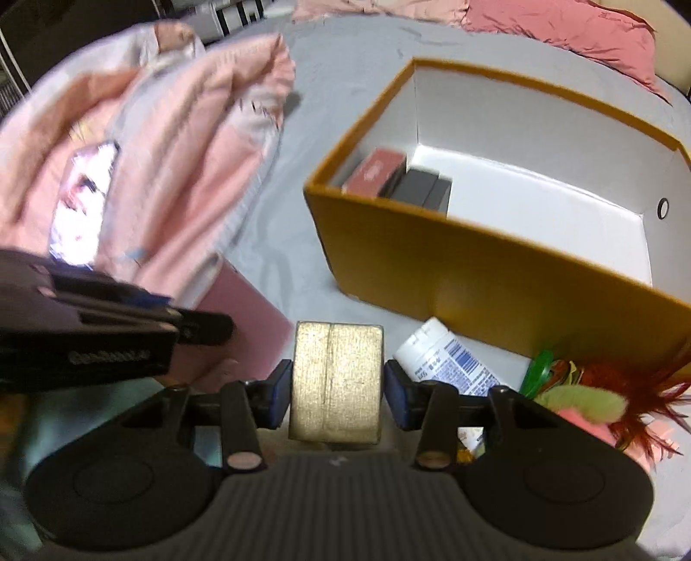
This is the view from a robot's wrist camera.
Distance from the dark box at column 426, row 187 to the gold box at column 334, row 367? Roughly is fine.
Answer: 14 cm
Distance between the red box at column 375, row 171 and the white tube at column 445, row 362 please
Roughly is fine.
Answer: 14 cm
Does the dark box at column 426, row 187 sit beyond the 8 cm mark from the camera?
Answer: Yes
Estimate the distance from the camera to the open orange box at column 475, row 268. Roughly is fine.
Answer: 16 cm
